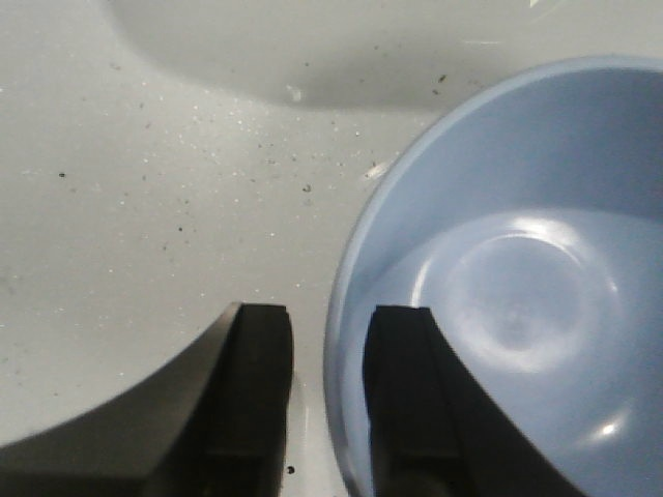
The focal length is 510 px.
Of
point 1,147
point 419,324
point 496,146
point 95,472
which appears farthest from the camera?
point 1,147

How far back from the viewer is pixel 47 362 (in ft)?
0.506

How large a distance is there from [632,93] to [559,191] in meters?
0.042

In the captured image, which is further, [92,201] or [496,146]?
[92,201]

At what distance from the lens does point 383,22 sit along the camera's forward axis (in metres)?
0.169

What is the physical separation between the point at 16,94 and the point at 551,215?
0.565 ft

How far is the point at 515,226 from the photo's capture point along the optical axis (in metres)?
0.168

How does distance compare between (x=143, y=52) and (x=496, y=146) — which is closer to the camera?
(x=496, y=146)

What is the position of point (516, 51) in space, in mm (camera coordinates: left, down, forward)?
(-62, -59, 172)

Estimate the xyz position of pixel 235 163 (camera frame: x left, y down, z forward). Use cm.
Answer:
(3.1, -2.0, 16.2)

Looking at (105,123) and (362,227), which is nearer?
(362,227)

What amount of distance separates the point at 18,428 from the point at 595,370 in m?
0.181

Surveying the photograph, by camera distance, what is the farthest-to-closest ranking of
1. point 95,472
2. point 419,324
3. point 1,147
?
point 1,147
point 419,324
point 95,472

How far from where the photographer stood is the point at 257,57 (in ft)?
0.539

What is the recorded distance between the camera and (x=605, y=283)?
172 millimetres

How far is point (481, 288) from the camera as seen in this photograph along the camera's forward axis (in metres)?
0.166

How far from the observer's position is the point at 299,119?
0.540 ft

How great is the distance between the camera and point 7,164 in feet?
0.511

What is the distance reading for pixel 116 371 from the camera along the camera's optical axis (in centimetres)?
15.6

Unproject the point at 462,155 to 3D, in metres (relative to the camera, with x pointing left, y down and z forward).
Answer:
(-0.033, -0.018, 0.131)

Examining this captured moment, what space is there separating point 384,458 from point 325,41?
131 mm

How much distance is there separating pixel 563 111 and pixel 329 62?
7.5cm

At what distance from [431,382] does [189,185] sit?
0.339 feet
